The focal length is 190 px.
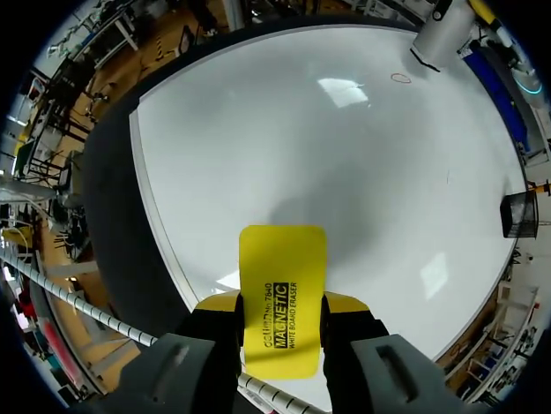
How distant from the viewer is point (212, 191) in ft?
0.562

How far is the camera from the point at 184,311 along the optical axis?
0.524 ft

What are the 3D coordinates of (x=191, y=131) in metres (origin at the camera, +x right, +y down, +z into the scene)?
(-0.094, -0.084, 0.181)

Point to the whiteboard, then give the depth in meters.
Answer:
[305, 139], 0.173 meters

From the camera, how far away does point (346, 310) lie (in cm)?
7.2

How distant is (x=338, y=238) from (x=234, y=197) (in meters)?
0.103

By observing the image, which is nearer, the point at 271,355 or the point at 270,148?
the point at 271,355

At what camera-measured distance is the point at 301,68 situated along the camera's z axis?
185mm

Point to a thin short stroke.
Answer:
(448, 176)

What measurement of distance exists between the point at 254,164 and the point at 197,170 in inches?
2.31

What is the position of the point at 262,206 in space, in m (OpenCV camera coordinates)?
(-0.012, -0.001, 0.168)

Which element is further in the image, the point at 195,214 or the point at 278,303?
the point at 195,214

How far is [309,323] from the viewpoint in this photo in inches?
3.24

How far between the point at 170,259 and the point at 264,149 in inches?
5.80

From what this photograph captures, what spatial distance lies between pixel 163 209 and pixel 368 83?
0.289m

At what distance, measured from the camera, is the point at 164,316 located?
0.159m

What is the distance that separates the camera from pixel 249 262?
90mm

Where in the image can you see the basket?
(517, 216)

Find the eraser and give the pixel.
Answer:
(283,289)

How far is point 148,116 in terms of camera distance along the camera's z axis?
18.9 cm

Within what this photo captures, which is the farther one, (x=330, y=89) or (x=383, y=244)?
(x=330, y=89)
